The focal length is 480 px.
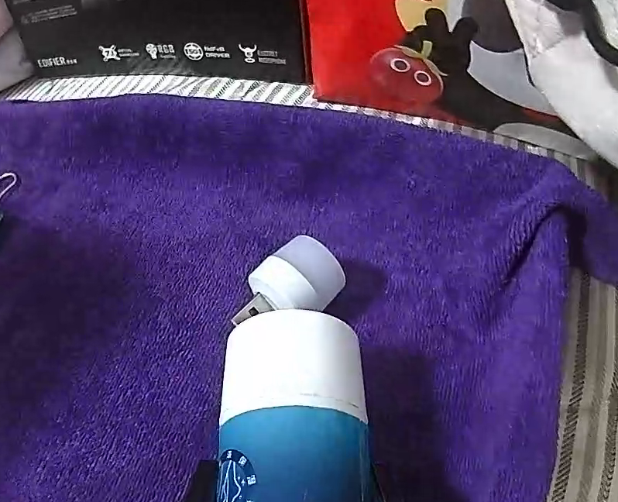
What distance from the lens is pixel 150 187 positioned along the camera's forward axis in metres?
0.194

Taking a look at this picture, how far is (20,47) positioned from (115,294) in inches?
10.09

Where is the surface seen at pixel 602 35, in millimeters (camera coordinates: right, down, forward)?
(69, -56, 90)

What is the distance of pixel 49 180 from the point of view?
207mm

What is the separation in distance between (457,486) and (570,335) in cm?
7.2

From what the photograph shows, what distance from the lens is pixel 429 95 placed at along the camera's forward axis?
0.670 feet

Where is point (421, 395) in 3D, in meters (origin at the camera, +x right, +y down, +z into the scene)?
(0.033, 0.041, 0.132)

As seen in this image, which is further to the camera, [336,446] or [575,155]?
[575,155]

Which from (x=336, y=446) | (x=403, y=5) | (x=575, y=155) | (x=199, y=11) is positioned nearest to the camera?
(x=336, y=446)

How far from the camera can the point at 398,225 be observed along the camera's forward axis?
0.164 meters

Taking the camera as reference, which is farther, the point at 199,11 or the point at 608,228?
the point at 199,11

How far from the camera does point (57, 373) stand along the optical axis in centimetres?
14.5

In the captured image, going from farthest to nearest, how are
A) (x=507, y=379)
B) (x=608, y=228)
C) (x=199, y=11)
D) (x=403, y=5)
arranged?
(x=199, y=11)
(x=403, y=5)
(x=608, y=228)
(x=507, y=379)

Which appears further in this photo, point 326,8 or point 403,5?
point 326,8

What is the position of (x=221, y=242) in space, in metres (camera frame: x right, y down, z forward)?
(-0.032, -0.004, 0.173)

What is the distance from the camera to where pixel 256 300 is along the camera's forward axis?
0.139 metres

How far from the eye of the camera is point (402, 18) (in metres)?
0.179

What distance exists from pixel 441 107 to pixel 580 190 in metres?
0.092

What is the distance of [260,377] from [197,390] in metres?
0.045

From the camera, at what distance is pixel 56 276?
0.565 feet

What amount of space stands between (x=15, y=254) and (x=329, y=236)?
13.7 cm

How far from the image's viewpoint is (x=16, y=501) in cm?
11.7

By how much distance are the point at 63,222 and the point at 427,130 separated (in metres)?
0.153
